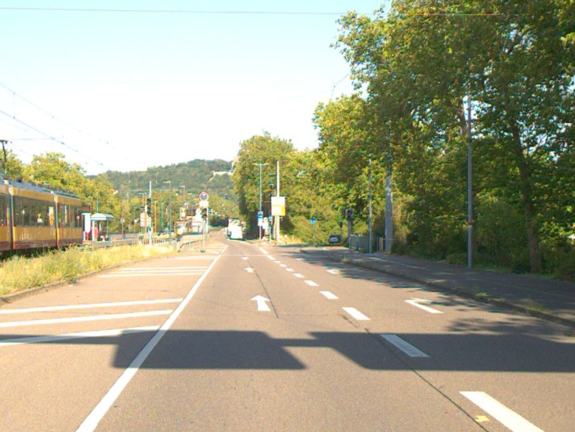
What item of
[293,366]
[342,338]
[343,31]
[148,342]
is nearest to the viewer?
[293,366]

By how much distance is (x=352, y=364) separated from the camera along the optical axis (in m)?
12.4

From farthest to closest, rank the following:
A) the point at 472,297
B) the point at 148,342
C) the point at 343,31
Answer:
1. the point at 343,31
2. the point at 472,297
3. the point at 148,342

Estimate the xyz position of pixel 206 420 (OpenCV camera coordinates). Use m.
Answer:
(-0.66, 1.57, 8.46)

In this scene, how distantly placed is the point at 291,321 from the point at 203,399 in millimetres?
9349

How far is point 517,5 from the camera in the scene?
89.9ft

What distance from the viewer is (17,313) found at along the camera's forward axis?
18.9 meters

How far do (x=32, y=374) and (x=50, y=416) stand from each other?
2.45 metres

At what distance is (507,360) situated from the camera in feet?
43.1

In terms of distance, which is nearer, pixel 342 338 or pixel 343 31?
pixel 342 338

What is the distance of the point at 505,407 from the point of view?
9360mm

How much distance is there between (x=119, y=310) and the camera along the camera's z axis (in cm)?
2004

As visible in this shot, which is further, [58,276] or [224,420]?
[58,276]

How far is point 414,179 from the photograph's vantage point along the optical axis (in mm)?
56454

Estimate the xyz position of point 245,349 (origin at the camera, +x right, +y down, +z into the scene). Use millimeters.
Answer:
(-552, 1653, 13696)

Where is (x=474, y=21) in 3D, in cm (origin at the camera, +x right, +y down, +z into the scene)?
(470, -464, 2642)

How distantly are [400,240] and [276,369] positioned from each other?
2149 inches

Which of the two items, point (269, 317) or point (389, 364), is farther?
point (269, 317)

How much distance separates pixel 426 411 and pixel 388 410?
33 centimetres

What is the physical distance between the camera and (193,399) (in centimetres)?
954

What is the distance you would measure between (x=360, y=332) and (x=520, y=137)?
21.4 meters

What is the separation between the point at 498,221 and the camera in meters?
42.3

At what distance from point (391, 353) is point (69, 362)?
4.16m
